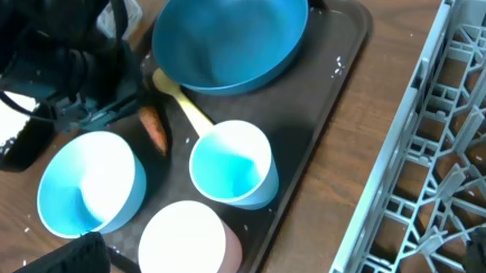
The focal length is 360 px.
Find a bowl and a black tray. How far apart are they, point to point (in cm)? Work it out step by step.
Bowl: at (93, 182), depth ≈ 44.8 cm
Black tray: at (287, 107), depth ≈ 43.5 cm
Offset in the image plane ≈ 25.6 cm
Depth offset = 44.8 - 43.5 = 1.3 cm
Straight-line distance = √(offset in the image plane² + depth offset²) = √(25.6² + 1.3²) = 25.6 cm
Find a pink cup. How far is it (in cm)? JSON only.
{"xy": [189, 244], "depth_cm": 30.5}
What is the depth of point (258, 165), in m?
0.387
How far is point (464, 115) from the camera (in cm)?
37.3
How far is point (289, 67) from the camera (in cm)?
45.9
